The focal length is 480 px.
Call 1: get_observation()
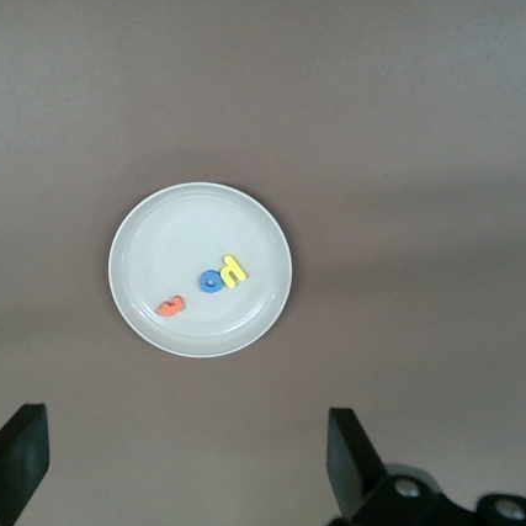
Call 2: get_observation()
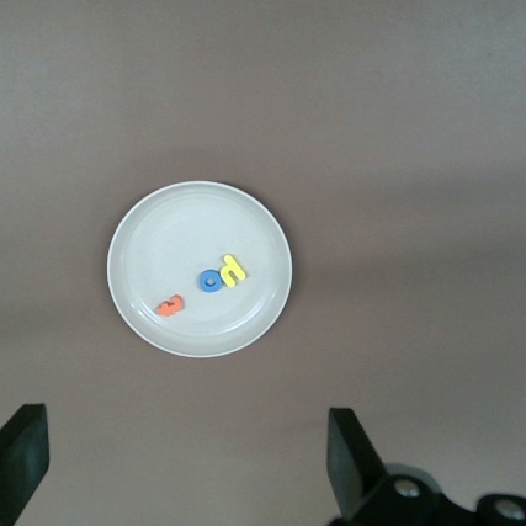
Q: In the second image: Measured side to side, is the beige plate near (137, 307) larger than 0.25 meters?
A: no
